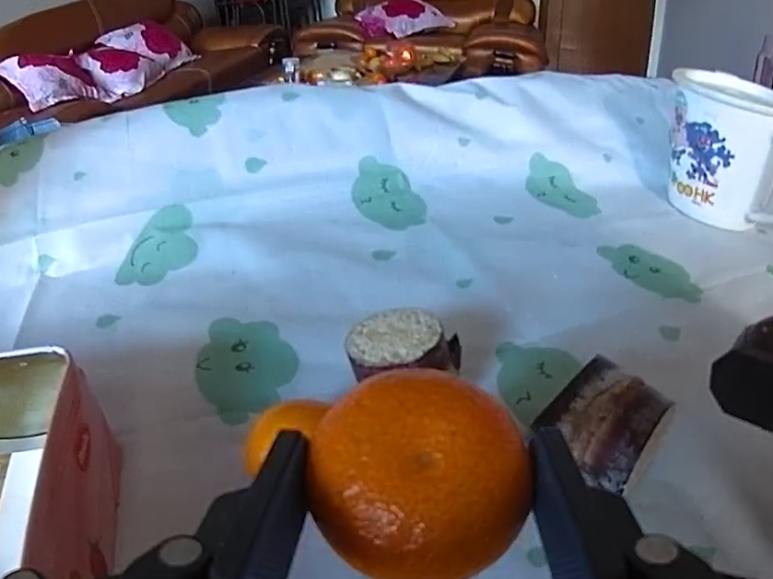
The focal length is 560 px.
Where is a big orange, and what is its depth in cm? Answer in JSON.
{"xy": [416, 475], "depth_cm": 9.9}
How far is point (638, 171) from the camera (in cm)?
40.5
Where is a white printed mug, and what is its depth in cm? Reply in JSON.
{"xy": [734, 126], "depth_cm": 30.7}
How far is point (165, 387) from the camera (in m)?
0.216
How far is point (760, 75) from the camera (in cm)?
181.8
